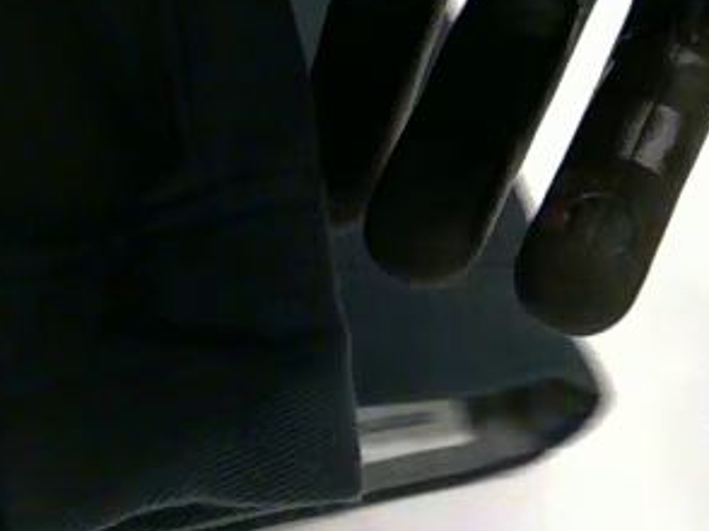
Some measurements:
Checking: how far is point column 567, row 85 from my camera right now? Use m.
0.41 meters
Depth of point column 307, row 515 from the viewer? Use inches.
9 inches
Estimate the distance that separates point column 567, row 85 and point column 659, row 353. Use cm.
12 centimeters
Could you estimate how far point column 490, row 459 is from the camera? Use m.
0.27 meters
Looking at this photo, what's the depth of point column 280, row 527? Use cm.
22 centimeters
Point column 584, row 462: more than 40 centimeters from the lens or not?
No
